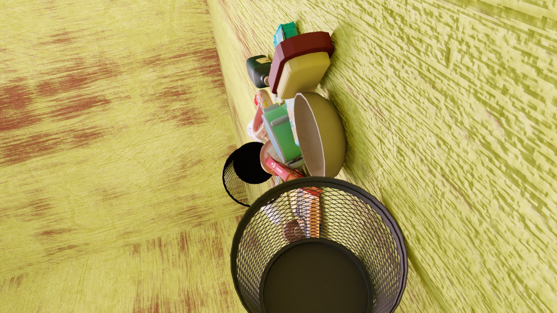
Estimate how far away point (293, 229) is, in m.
1.085
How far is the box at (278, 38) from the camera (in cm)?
76.3
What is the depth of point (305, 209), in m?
0.965
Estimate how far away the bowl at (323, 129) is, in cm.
64.8
